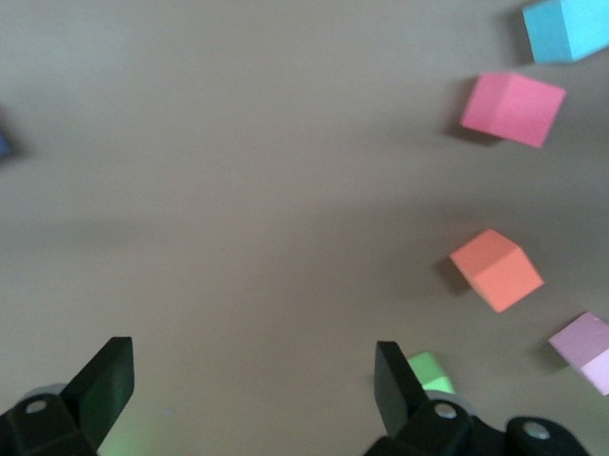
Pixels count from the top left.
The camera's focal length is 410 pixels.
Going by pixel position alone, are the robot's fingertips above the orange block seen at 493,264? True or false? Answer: false
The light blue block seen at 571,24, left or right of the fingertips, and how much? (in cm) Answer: 28.3 cm to the right
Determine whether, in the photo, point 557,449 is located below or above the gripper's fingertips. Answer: below
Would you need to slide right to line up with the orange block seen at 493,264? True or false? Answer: true
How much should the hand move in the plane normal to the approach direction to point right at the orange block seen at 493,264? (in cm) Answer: 24.2 cm to the right and 2.7 cm down
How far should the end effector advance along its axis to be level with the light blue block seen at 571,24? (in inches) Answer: 9.4 in
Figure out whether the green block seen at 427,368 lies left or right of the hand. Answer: right
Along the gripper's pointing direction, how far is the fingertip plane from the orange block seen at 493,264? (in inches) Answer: 11.1 in
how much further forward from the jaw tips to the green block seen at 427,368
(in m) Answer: 0.343 m
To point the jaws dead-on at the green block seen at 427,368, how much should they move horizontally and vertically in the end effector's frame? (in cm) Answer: 19.7 cm to the right and 17.5 cm down
